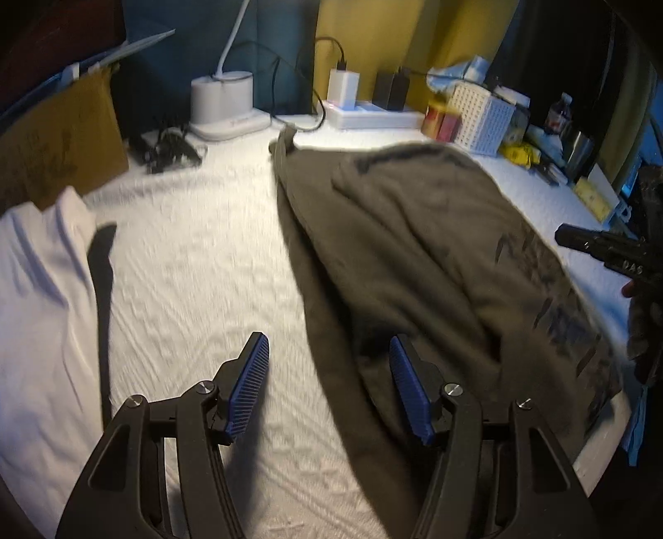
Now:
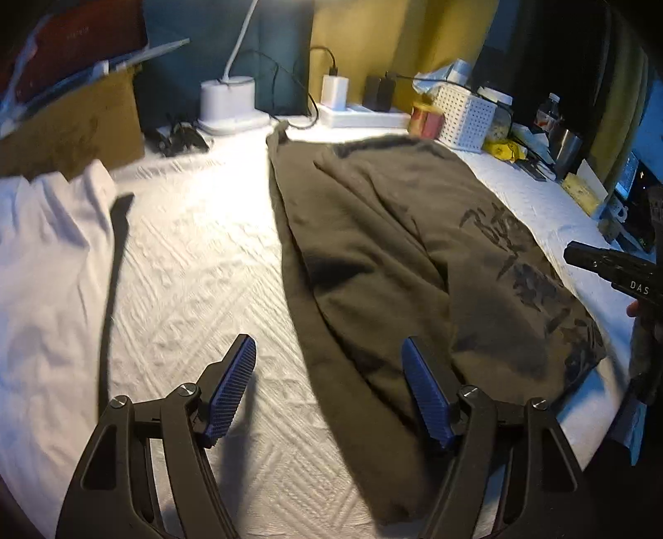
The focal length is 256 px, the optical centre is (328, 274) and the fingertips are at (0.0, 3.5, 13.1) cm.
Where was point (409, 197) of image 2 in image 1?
[442, 227]
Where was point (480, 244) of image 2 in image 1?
[518, 286]
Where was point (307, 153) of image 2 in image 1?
[322, 169]
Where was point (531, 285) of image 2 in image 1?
[564, 328]
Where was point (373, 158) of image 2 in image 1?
[397, 174]
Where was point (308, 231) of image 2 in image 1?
[336, 282]
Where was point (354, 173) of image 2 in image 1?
[379, 196]
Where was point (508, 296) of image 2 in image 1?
[547, 352]
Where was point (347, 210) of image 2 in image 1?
[380, 253]
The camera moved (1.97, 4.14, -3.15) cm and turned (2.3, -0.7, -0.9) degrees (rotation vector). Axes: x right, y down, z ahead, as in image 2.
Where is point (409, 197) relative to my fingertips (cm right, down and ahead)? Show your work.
In image 1: (442, 227)
Lens distortion: small
Corrected for the turn = (442, 227) rotated by (-2.3, 0.7, 0.9) degrees = (446, 239)
Disparity in y = 239 − 197 = 42 px
Pixels from centre = 239 − 274 = -35 px
Depth = (focal length × move down − pixels from centre × move ahead) ÷ disparity = (256 × 4.14 − (-35) × (-3.15)) ÷ 42 = (1059.84 − 110.25) ÷ 42 = 949.59 ÷ 42 = 22.6 cm
Right of the camera ≈ 7.7 cm
Down from the camera ≈ -7.3 cm
Offset = (right, down, depth) − fingertips = (7.7, -7.3, 22.6) − (0.0, 3.5, 13.1) = (7.7, -10.8, 9.5) cm
Would closing now pinch that exact spot? no
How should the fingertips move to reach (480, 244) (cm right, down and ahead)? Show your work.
In image 1: (518, 286)
Lens distortion: too large to triangulate
Estimated depth ≈ 18.2 cm
Right of the camera ≈ 12.4 cm
Down from the camera ≈ -2.5 cm
Offset = (right, down, depth) − fingertips = (12.4, -2.5, 18.2) − (0.0, 3.5, 13.1) = (12.4, -6.0, 5.1) cm
Would closing now pinch that exact spot? no
